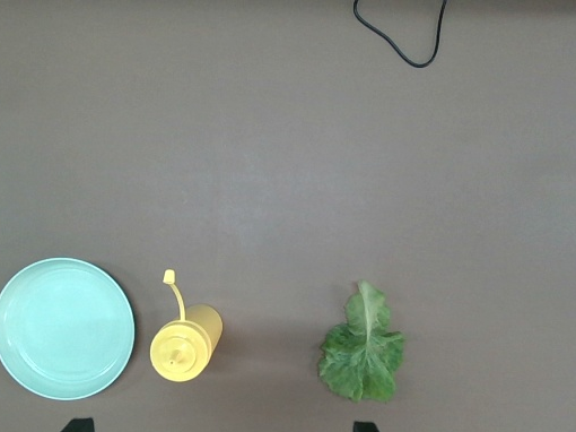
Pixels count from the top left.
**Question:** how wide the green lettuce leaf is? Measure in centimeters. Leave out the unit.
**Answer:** 11

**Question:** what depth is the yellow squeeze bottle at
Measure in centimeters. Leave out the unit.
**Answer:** 45

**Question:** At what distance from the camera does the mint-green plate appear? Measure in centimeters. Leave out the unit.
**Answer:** 62

